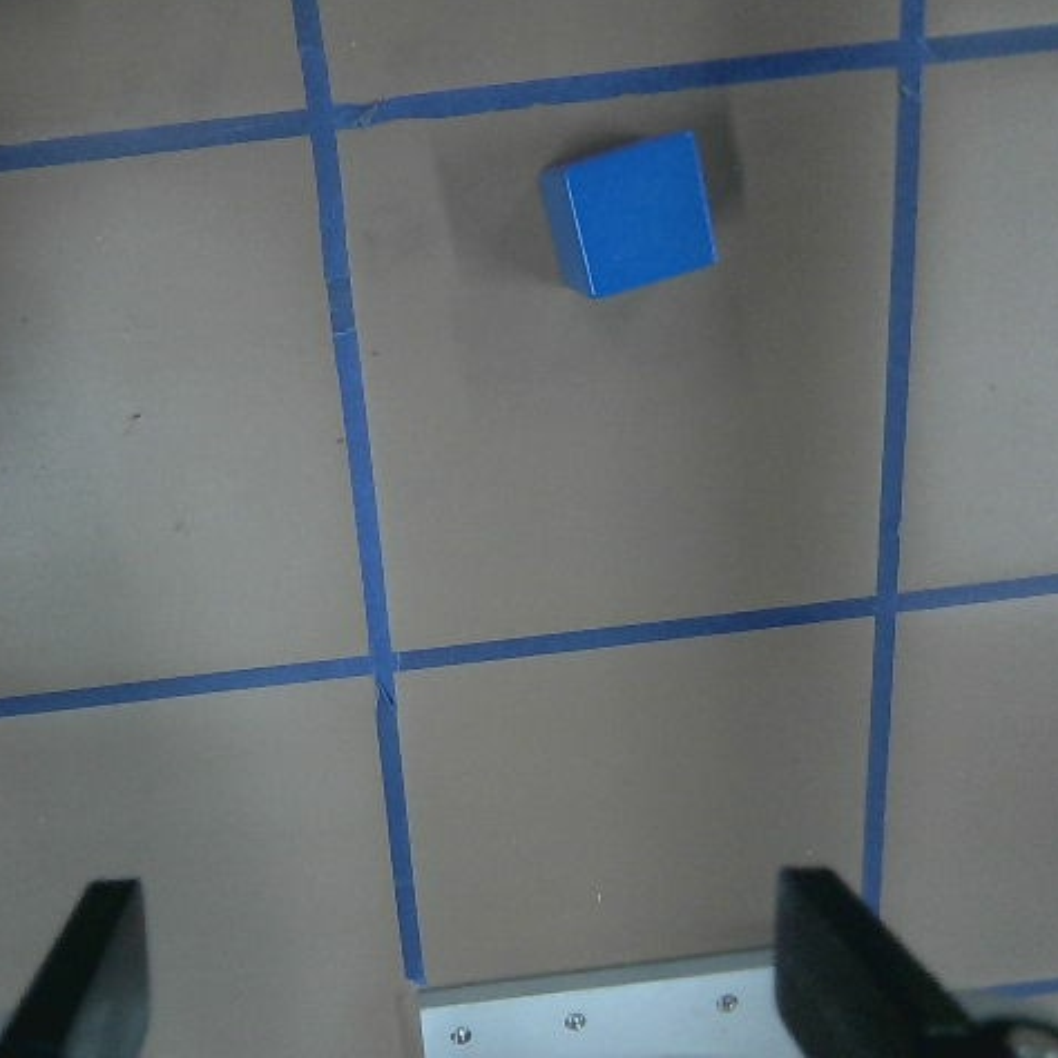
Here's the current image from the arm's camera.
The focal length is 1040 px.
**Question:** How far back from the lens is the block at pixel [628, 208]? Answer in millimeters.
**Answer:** From the lens, the block at pixel [628, 208] is about 381 mm away.

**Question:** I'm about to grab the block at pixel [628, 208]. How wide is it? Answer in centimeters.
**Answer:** The block at pixel [628, 208] is approximately 6 cm in width.

